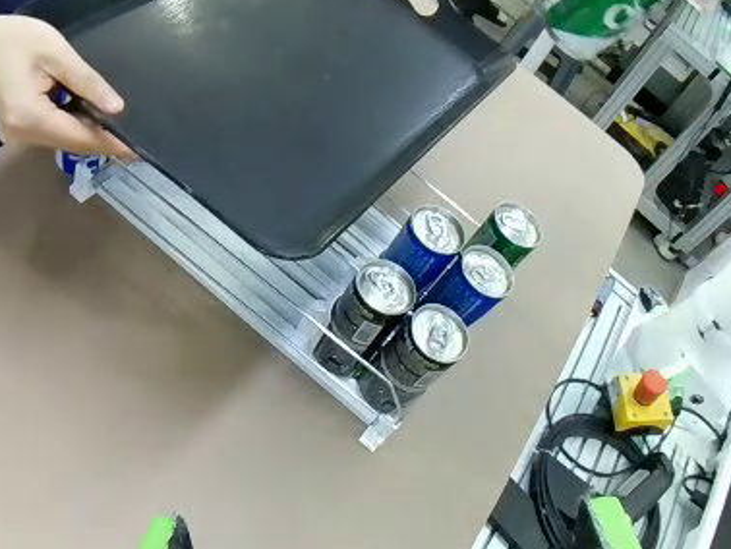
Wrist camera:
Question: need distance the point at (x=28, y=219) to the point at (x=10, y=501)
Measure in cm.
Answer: 26.6 cm.

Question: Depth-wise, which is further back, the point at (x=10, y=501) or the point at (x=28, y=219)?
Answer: The point at (x=28, y=219).

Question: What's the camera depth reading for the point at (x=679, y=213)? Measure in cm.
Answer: 251.4 cm.

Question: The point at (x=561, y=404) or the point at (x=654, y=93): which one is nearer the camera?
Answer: The point at (x=561, y=404).

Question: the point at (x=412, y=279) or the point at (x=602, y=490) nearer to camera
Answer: The point at (x=412, y=279).

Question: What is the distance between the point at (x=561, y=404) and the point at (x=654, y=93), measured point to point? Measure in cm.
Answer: 213.9 cm.

